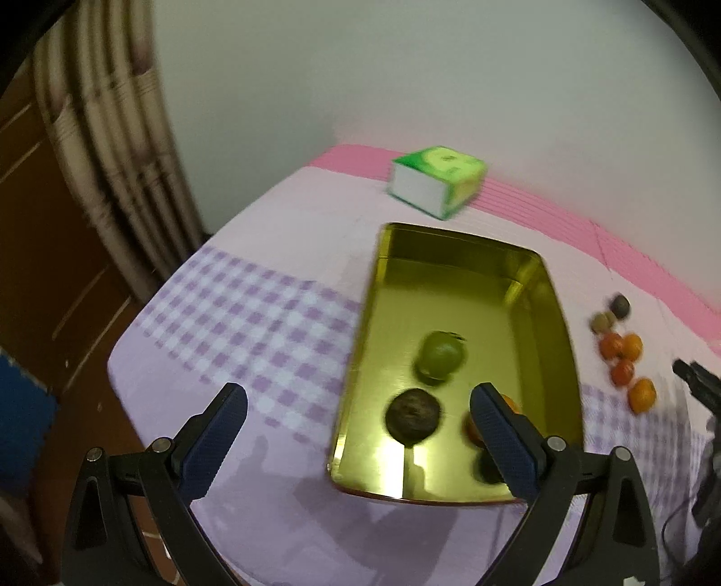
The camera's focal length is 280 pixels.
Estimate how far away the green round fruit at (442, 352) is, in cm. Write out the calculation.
Real span ≈ 3.8 cm
Opposite edges: (433, 379), (450, 332)
Apparent span = √((450 − 433)² + (379 − 332)²) = 50 px
Depth = focal length × real span ÷ apparent span = 280 × 3.8 ÷ 50 = 21.3 cm
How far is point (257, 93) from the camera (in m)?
0.498
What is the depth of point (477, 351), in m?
0.232
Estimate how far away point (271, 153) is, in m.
0.630
